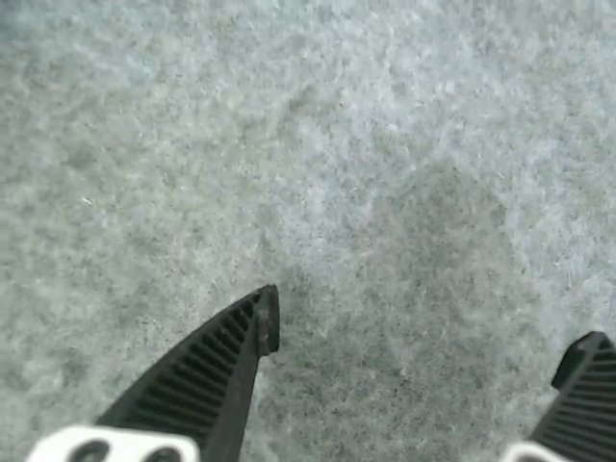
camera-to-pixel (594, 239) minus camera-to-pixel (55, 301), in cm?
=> 4.8 cm.
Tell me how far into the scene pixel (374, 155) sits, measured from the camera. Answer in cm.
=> 16.2 cm.
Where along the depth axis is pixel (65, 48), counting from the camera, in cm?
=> 13.9 cm.
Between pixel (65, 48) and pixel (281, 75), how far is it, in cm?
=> 7.0 cm.
